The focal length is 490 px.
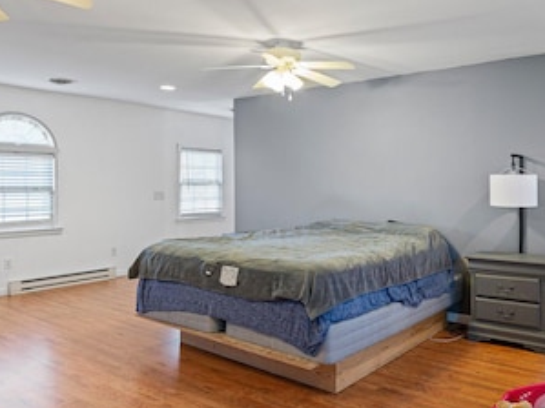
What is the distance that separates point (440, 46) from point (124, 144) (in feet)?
16.8

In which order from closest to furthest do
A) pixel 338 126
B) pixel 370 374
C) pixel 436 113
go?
pixel 370 374
pixel 436 113
pixel 338 126

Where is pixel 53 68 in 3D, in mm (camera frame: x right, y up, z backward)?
(-2109, 1386, -5409)

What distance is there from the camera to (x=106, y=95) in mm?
7080

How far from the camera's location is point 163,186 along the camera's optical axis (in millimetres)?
8078

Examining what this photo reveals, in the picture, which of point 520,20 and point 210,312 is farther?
point 210,312

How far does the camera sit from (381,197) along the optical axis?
16.9ft

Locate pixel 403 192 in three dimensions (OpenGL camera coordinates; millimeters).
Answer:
(1407, 127, -4950)

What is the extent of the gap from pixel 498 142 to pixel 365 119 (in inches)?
60.7

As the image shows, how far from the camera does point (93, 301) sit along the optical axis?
20.2ft

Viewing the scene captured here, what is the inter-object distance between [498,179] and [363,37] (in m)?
1.68

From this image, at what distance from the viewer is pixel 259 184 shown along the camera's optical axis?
6438mm

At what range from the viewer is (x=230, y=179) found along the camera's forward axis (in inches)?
357

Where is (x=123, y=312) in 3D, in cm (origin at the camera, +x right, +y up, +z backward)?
(-147, -111, -558)

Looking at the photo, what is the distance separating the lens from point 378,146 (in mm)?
5159

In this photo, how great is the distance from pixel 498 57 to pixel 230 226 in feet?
19.5

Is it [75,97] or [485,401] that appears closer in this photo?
[485,401]

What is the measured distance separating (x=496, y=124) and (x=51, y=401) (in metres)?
4.02

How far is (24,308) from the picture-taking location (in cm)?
594

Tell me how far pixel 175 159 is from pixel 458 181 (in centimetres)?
496

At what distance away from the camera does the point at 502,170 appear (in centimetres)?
421

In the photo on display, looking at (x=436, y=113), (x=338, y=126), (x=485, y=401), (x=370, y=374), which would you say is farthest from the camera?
(x=338, y=126)

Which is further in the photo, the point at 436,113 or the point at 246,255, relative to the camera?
the point at 436,113
